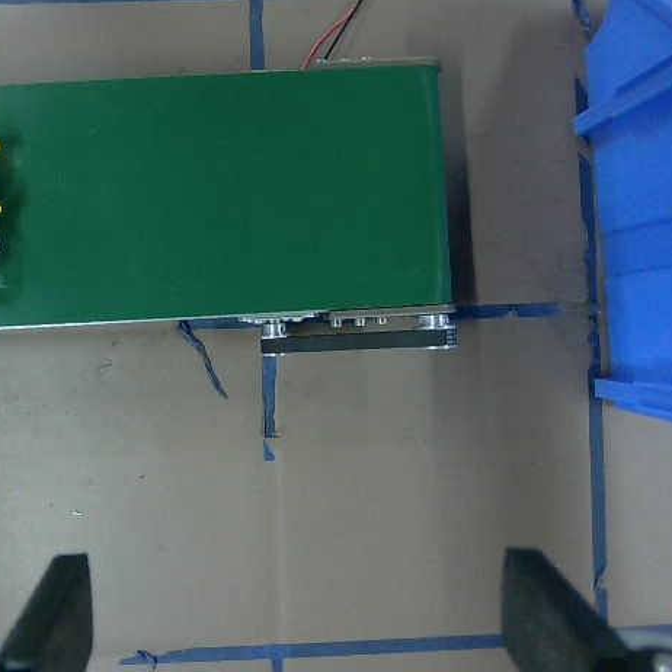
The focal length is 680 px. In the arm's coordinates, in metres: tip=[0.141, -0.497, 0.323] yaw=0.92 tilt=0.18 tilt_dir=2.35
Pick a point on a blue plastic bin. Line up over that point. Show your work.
Blue plastic bin: at (642, 120)
Going straight down, the gripper lands at: (251, 436)
Gap right in the image ≈ 0.248 m
Gap up in the image ≈ 0.196 m
Image right, in the arm's axes = (cos(yaw), sin(yaw)) = (cos(0.92), sin(0.92)) = (0.606, 0.796)
Image up, in the arm's axes = (-sin(yaw), cos(yaw)) = (-0.796, 0.606)
Move = gap right × image right + gap up × image up = 0.248 × (0.606, 0.796) + 0.196 × (-0.796, 0.606) = (-0.006, 0.316) m
Target = tip + move = (0.141, -0.497) + (-0.006, 0.316) = (0.135, -0.181) m
Distance to move = √((-0.006)² + 0.316²) = 0.316 m
Lined up before moving (within 0.02 m)? 0.316 ≥ 0.02, so no
